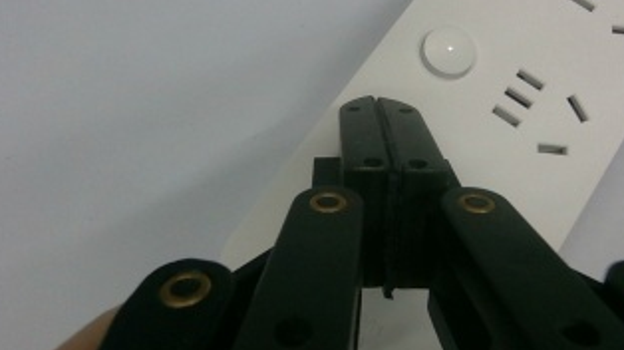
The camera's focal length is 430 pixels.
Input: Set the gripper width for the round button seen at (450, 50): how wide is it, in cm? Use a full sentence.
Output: The physical width of the round button seen at (450, 50) comes out to 1.6cm.
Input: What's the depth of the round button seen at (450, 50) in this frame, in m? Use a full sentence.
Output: The distance from the camera to the round button seen at (450, 50) is 0.121m.
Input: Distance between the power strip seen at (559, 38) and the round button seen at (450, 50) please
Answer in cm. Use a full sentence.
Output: Measured in 3D, the distance from the power strip seen at (559, 38) to the round button seen at (450, 50) is 3.2cm.
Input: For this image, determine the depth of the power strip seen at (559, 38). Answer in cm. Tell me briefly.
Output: The depth of the power strip seen at (559, 38) is 12.3cm.
